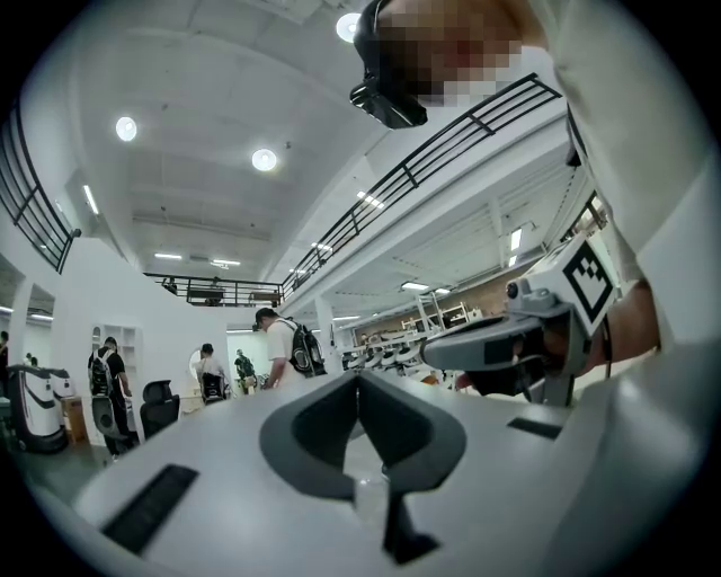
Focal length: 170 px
Is the railing near <451, 148> nearer the camera than the surface at <278, 194>, or is it the reverse?
Answer:
railing near <451, 148>
The surface at <416, 338> nearer to the lens than the surface at <390, 186>? Write 1 for yes and 0 for no.
Answer:
1
depth from camera for the surface at <442, 187>
(Unit: m)
Answer:
1.69
